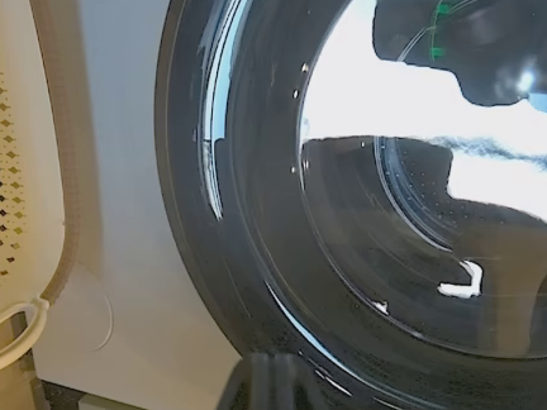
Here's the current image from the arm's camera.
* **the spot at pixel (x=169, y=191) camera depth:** 48.2 centimetres
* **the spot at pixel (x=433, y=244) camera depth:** 47.4 centimetres
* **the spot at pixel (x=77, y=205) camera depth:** 51.9 centimetres
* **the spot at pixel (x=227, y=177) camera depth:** 46.9 centimetres
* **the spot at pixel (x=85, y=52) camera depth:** 51.6 centimetres
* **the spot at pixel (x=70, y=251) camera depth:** 51.6 centimetres
